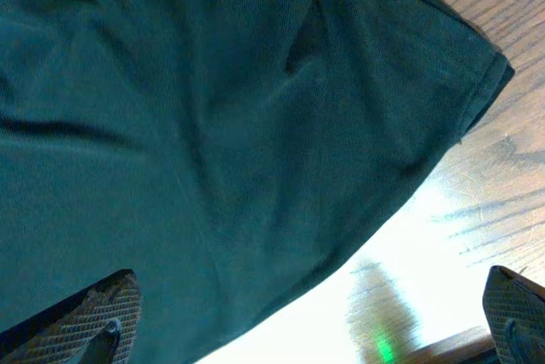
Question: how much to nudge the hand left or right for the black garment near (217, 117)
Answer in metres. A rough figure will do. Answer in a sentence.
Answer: The arm's lateral step to align the jaws with the black garment near (217, 117) is 0.05 metres left.

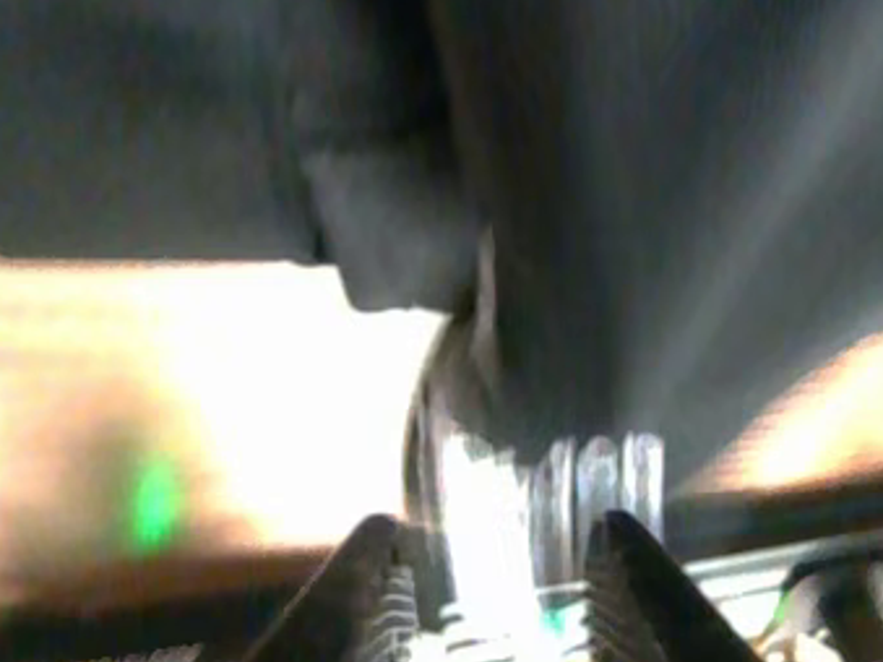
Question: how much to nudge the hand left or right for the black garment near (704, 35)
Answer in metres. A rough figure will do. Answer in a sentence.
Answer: The arm's lateral step to align the jaws with the black garment near (704, 35) is 0.04 metres right.

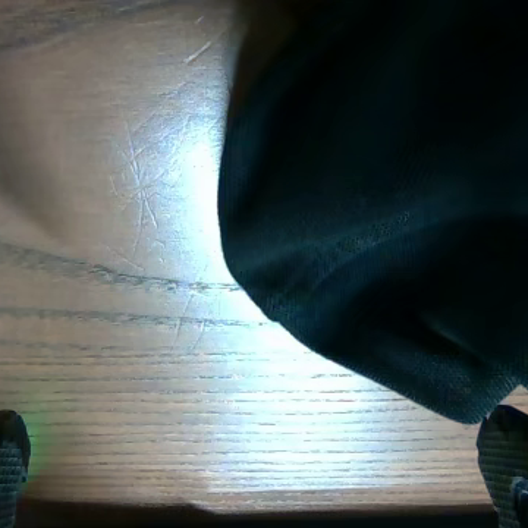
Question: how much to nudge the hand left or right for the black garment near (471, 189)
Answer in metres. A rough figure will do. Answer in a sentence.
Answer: The arm's lateral step to align the jaws with the black garment near (471, 189) is 0.05 metres right.

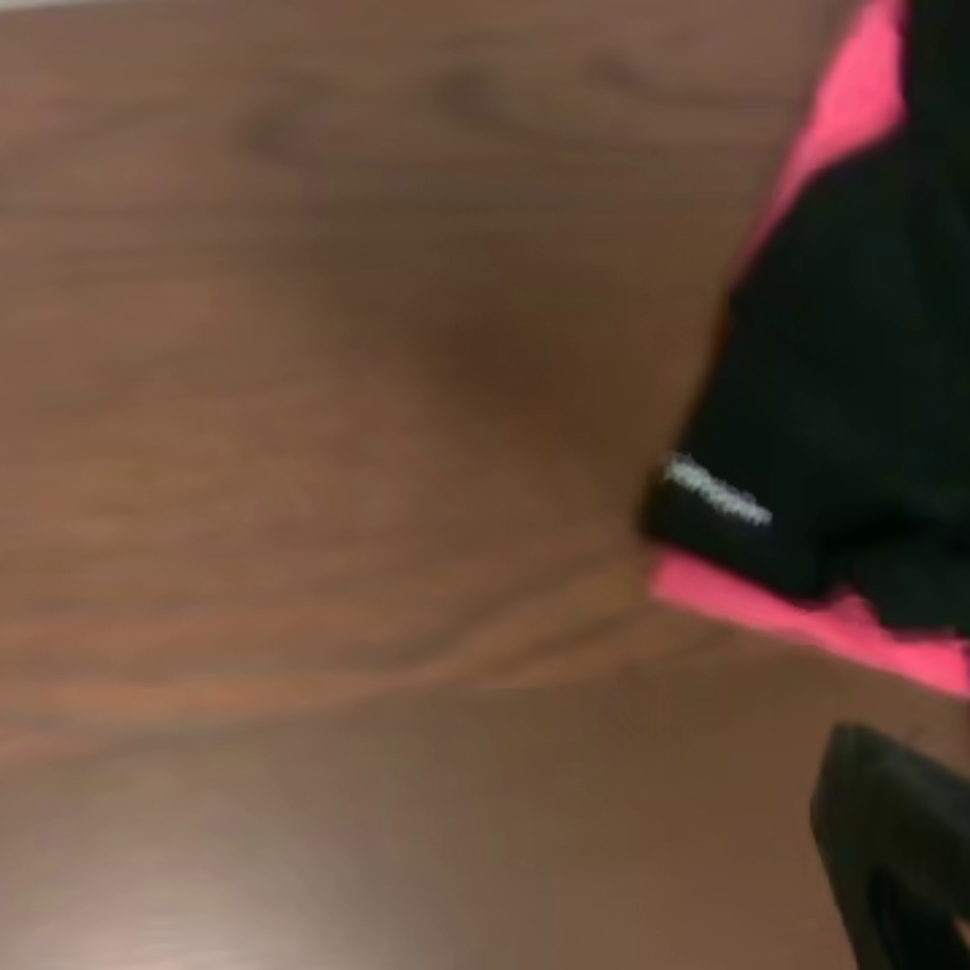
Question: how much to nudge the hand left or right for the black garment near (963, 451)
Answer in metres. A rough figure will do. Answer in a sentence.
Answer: The arm's lateral step to align the jaws with the black garment near (963, 451) is 0.24 metres right.

